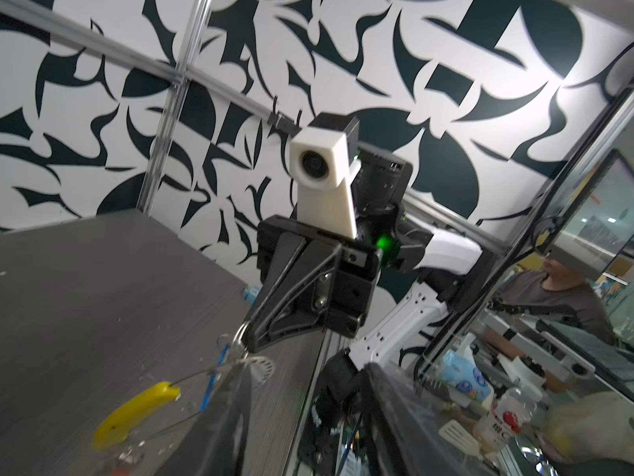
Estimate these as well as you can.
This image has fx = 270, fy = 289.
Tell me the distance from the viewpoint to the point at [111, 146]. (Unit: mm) 685 millimeters
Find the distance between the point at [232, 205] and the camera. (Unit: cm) 84.0 centimeters
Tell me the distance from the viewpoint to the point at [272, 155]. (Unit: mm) 776 millimeters
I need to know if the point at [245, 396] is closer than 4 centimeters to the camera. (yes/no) no
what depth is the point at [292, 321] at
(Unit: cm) 18.1 centimeters
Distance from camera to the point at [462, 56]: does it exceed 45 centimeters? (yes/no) yes
